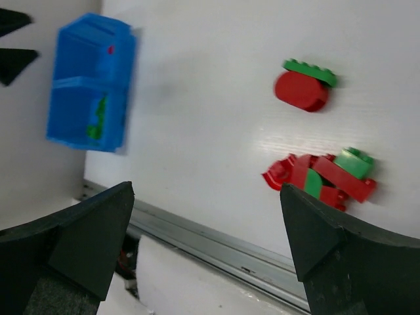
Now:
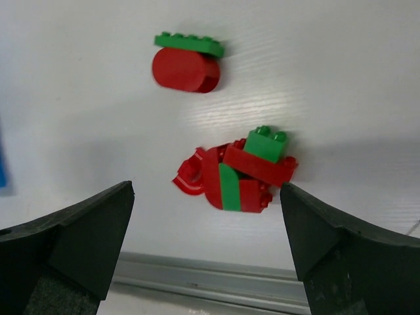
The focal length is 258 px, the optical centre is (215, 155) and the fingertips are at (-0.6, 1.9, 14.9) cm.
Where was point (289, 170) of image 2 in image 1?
[369, 188]
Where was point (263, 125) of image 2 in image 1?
[356, 148]
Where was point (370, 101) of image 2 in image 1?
out of view
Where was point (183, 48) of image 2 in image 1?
[305, 74]
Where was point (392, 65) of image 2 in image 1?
out of view
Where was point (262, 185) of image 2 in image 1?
[341, 195]
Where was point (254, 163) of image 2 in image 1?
[340, 175]
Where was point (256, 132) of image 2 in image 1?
[348, 150]
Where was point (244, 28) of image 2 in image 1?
[360, 68]
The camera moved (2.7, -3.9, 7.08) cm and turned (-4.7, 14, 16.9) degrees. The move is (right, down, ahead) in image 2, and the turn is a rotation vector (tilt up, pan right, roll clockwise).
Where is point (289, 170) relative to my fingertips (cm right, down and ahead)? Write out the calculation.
Same point in image 1: (369, 188)
Lens distortion: small
Corrected for the turn = (369, 188) rotated by (4.7, -14, -16.9) degrees = (293, 132)
Shift in y = 132 − 170 = -38 px
Pixels from centre = 132 − 155 = -23 px
Depth = (focal length × move down − pixels from centre × move ahead) ÷ shift = (258 × (-3.9) − (-23) × 7.08) ÷ (-38) = (-1006.2 − (-162.84)) ÷ (-38) = -843.36 ÷ (-38) = 22.2 cm
Right of the camera = (x − centre x) × depth ÷ focal length = (289 − 215) × 22.2 ÷ 258 = 6.4 cm
Down from the camera = (y − centre y) × depth ÷ focal length = (170 − 155) × 22.2 ÷ 258 = 1.3 cm
Offset = (right, down, depth) − fingertips = (6.4, 1.3, 22.2) − (-0.6, 1.9, 14.9) = (7.0, -0.6, 7.3) cm
If I closed now, would that point be between the fingertips? no
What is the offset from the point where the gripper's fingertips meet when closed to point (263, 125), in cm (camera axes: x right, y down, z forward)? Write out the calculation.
Same point in image 1: (356, 148)
Lens distortion: small
Corrected for the turn = (356, 148) rotated by (4.7, -14, -16.9) degrees = (274, 100)
Shift in y = 100 − 125 = -25 px
Pixels from centre = 100 − 155 = -55 px
Depth = (focal length × move down − pixels from centre × move ahead) ÷ shift = (258 × (-3.9) − (-55) × 7.08) ÷ (-25) = (-1006.2 − (-389.4)) ÷ (-25) = -616.8 ÷ (-25) = 24.7 cm
Right of the camera = (x − centre x) × depth ÷ focal length = (263 − 215) × 24.7 ÷ 258 = 4.6 cm
Down from the camera = (y − centre y) × depth ÷ focal length = (125 − 155) × 24.7 ÷ 258 = -2.9 cm
Offset = (right, down, depth) − fingertips = (4.6, -2.9, 24.7) − (-0.6, 1.9, 14.9) = (5.2, -4.8, 9.8) cm
If I closed now, would that point be between the fingertips? no
